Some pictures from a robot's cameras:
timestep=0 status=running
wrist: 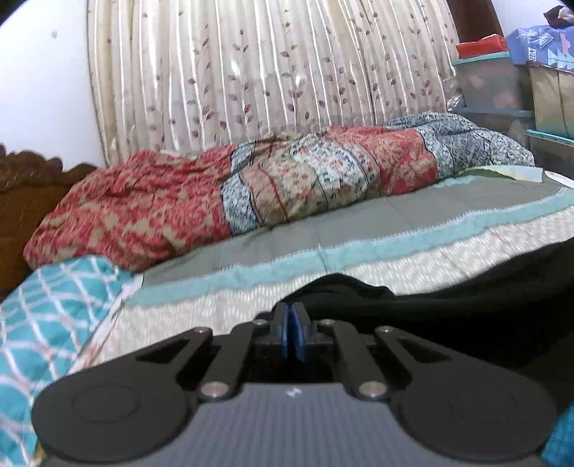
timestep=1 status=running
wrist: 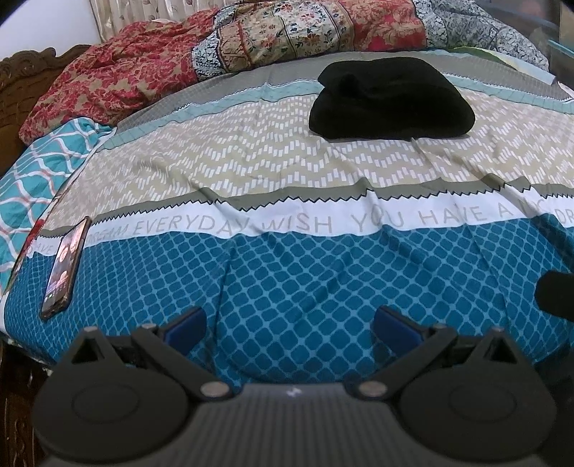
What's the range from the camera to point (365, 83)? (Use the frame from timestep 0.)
119.4 centimetres.
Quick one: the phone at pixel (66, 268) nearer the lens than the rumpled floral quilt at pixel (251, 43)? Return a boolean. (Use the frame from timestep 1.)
True
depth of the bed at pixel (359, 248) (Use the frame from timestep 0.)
Maybe 52.9 centimetres.
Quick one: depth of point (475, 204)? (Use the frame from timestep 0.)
I'd say 57.2 centimetres.
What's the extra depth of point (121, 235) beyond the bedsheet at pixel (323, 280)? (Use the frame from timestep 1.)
My estimate is 7.7 centimetres.
